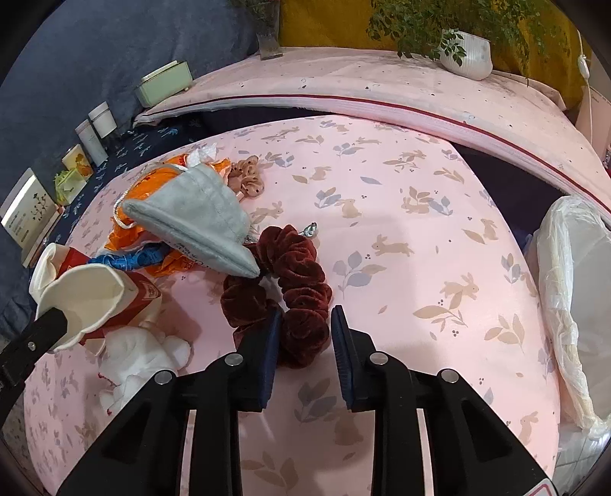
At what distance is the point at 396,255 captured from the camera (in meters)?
0.15

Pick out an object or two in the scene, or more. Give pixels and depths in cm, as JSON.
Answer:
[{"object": "dark red velvet scrunchie", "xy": [290, 290], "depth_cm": 12.5}]

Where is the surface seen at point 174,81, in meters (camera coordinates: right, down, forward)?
(-0.439, -0.583, 0.530)

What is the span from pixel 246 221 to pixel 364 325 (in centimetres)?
10.4

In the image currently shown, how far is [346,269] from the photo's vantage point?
0.507 feet

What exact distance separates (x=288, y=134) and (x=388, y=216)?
0.18 m

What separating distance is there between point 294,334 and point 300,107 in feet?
1.11

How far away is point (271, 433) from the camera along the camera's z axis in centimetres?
10.2

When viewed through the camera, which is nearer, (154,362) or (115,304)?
(115,304)

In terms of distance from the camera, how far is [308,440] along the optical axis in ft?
0.32

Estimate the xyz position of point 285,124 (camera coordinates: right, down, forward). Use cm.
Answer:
(-3.1, -19.1, 30.3)

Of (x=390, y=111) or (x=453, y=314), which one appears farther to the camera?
(x=390, y=111)

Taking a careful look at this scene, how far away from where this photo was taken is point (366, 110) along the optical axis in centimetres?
27.1

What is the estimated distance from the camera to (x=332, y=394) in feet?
0.37

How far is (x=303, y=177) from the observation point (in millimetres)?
219

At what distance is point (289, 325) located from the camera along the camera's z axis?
11.2cm

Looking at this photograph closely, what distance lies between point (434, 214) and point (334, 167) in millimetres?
107

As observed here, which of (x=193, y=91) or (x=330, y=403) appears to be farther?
(x=193, y=91)
